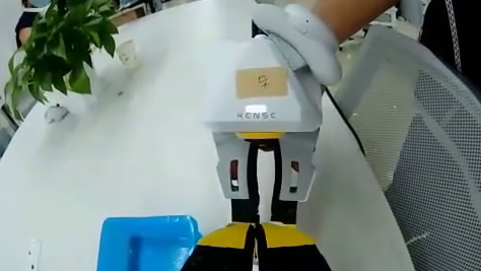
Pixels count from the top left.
From the lens, the tan label near [255, 82] is about 10 cm away.
